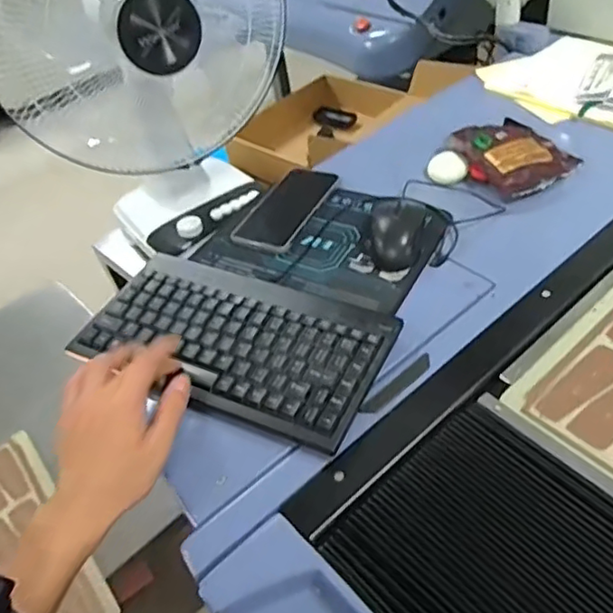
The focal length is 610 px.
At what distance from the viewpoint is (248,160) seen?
145.0 cm

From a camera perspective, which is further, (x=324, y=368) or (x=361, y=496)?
(x=324, y=368)

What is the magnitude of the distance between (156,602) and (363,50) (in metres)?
1.467

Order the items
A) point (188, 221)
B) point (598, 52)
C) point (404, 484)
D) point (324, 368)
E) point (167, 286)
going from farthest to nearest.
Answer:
point (188, 221), point (598, 52), point (167, 286), point (324, 368), point (404, 484)

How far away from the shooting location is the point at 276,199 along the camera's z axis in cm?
78.9

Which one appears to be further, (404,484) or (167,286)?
(167,286)

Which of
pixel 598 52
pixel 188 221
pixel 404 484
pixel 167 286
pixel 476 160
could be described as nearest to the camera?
pixel 404 484

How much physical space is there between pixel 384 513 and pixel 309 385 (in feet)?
0.406

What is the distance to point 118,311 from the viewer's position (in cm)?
63.3

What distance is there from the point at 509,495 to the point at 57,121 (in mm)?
973

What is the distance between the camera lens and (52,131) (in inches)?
42.53

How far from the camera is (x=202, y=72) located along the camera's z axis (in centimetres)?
110.4

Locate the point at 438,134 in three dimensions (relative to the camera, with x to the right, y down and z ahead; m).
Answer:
(0.193, -0.251, 0.863)

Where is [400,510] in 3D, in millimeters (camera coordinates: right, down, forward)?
(71, 152, 461)

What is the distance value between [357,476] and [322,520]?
4.3 cm

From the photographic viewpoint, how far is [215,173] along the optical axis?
4.297ft

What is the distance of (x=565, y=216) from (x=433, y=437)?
34.7cm

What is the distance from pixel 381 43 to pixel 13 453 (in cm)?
138.9

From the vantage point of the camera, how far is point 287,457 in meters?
0.507

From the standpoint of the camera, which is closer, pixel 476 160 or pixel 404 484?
pixel 404 484

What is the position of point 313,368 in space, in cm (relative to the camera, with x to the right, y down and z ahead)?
(0.7, 5.4, 54.1)

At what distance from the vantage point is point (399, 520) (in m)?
0.457

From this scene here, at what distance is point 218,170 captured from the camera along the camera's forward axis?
1.316 meters
